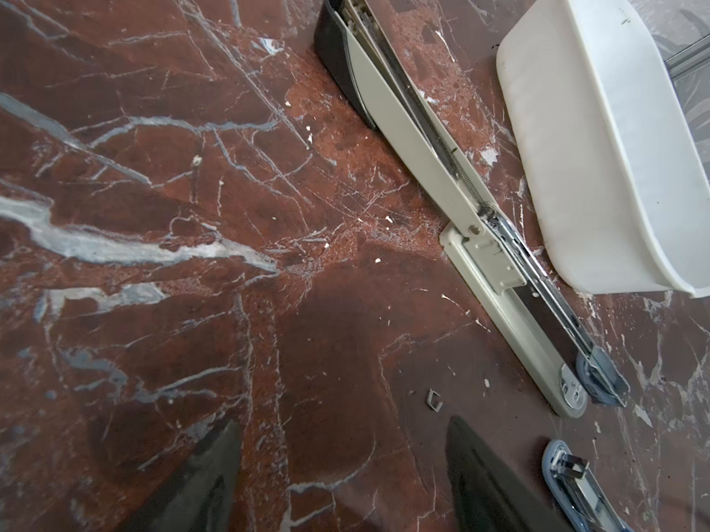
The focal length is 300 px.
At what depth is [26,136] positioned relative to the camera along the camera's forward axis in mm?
101

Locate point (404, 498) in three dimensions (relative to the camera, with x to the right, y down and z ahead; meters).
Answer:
(0.023, 0.103, 0.143)

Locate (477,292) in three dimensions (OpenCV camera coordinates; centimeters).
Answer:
(7.7, 1.6, 19.4)

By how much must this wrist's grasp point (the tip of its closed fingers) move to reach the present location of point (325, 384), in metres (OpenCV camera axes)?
(-0.008, 0.000, 0.042)

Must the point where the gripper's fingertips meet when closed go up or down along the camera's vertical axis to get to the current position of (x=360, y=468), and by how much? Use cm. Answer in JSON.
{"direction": "down", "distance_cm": 3.5}

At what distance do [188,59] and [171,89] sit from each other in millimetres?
19

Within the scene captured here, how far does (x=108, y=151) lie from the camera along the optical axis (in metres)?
0.113

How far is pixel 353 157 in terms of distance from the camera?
172 mm

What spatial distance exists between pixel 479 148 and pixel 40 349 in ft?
0.877

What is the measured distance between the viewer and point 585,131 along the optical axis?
0.673ft

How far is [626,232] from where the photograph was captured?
7.53 inches

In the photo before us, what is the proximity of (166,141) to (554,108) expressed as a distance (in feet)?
0.826

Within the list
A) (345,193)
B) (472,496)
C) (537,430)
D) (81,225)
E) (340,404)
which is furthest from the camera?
(537,430)

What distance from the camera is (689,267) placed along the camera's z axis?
260 mm

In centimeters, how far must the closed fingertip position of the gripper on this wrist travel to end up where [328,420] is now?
4.2

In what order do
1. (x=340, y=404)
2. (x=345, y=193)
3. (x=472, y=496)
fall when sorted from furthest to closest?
(x=345, y=193) > (x=340, y=404) > (x=472, y=496)

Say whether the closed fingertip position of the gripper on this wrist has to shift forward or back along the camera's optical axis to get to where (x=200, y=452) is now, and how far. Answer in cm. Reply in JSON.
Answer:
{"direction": "back", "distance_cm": 1.8}

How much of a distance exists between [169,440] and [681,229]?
0.404 metres

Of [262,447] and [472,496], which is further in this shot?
[262,447]

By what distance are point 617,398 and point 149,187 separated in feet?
0.889

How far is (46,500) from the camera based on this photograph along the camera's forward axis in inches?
3.39

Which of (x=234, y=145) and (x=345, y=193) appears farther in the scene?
(x=345, y=193)

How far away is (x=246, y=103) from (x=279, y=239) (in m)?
0.068

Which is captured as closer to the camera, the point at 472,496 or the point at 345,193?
the point at 472,496

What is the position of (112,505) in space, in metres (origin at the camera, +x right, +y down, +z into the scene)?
(-0.078, 0.072, 0.093)

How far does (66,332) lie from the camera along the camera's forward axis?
0.096m

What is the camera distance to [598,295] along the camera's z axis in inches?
10.80
